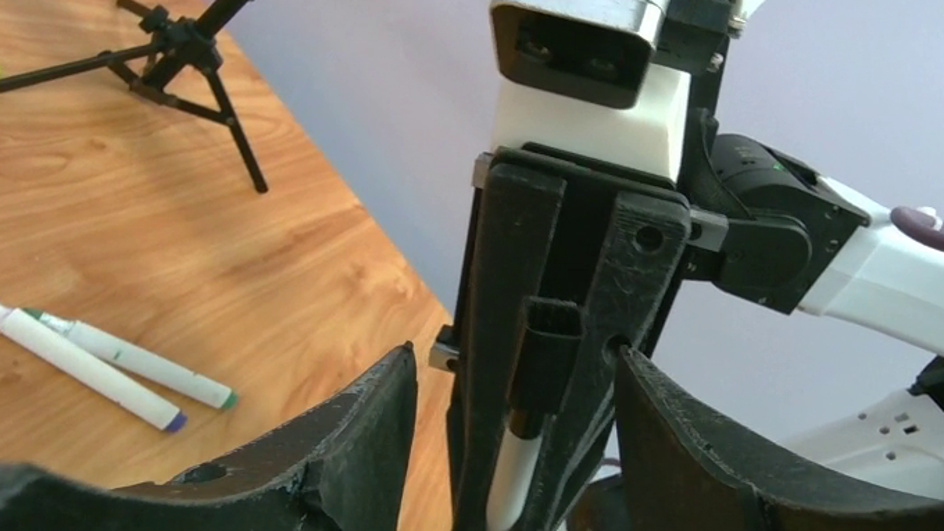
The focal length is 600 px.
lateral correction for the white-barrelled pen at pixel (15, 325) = Left: 23.0 cm
